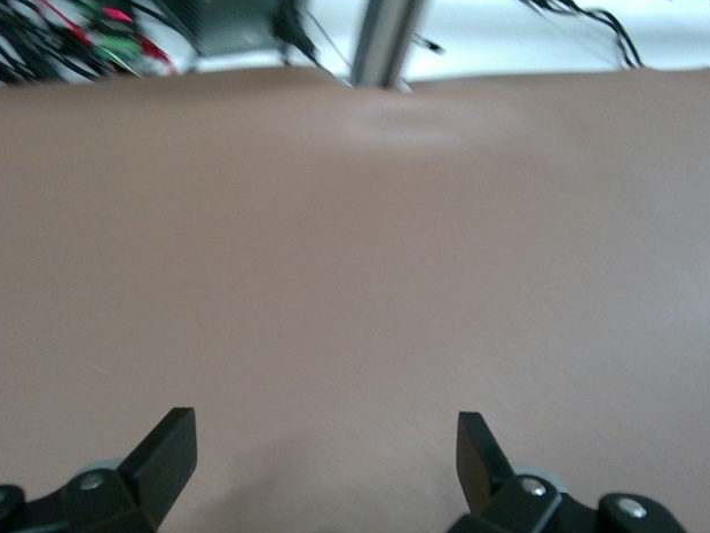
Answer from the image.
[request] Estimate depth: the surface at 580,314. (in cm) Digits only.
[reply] 31.3
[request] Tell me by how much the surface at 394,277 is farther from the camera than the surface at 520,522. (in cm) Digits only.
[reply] 20.3
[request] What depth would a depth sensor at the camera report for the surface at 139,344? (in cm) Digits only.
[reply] 22.5
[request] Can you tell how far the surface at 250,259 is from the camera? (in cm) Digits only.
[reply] 27.4
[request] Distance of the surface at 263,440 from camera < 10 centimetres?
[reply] No
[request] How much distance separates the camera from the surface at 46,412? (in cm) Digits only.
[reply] 19.6
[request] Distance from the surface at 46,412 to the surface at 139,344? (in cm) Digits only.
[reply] 4.7
